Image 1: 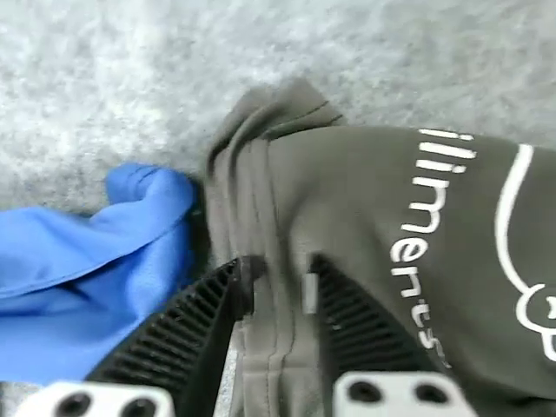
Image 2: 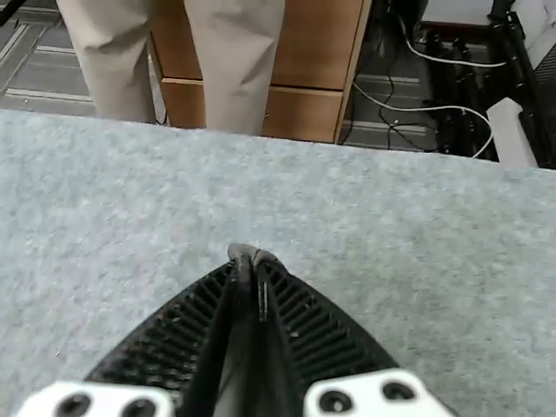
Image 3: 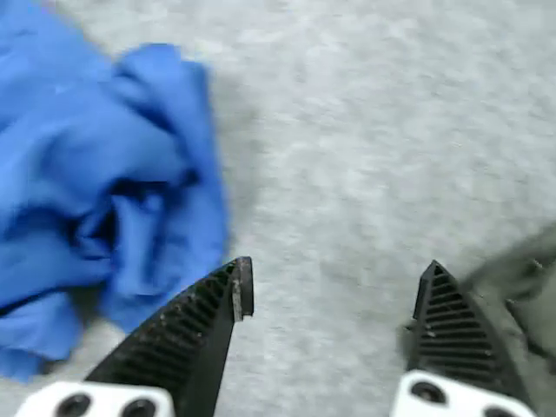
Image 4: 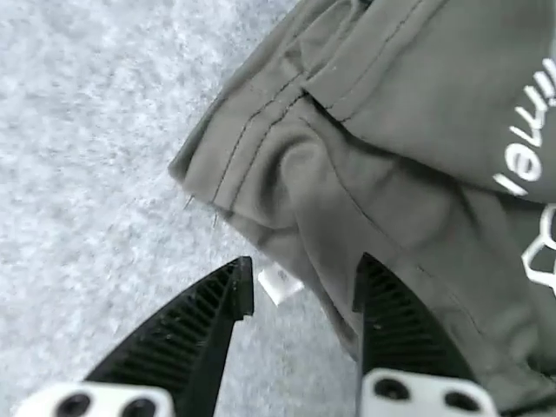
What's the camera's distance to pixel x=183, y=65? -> 141 mm
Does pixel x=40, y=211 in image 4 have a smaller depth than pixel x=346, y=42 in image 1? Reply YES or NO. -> NO
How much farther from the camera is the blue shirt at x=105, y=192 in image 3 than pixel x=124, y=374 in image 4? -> 83 mm
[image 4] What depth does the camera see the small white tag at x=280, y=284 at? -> 175 mm
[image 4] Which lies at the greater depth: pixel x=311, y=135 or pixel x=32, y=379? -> Pixel x=32, y=379
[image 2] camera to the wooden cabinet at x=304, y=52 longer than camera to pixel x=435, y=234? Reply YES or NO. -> YES
